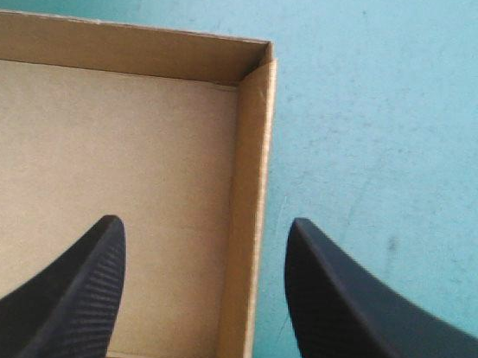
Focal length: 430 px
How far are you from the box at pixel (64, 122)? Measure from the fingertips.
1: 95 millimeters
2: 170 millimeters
2
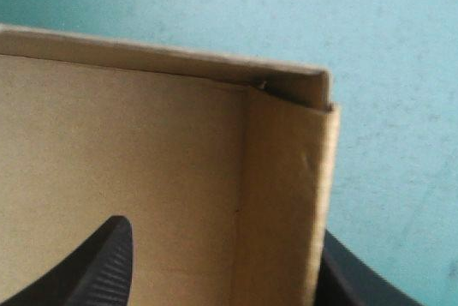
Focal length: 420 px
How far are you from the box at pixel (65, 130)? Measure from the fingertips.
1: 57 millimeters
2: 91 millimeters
2
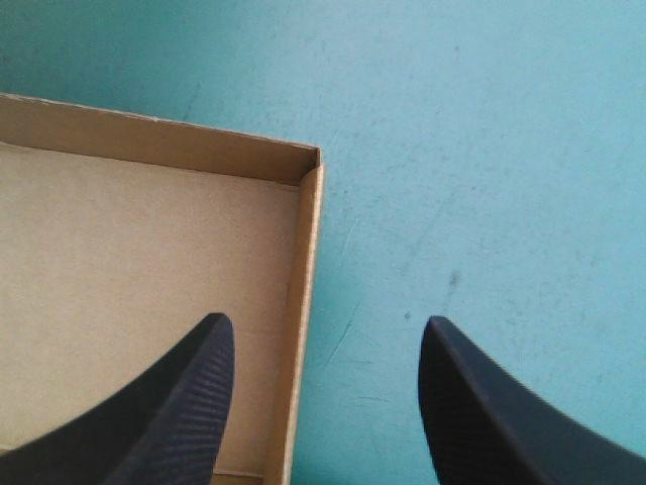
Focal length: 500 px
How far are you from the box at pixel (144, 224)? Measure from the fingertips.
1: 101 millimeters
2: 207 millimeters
2
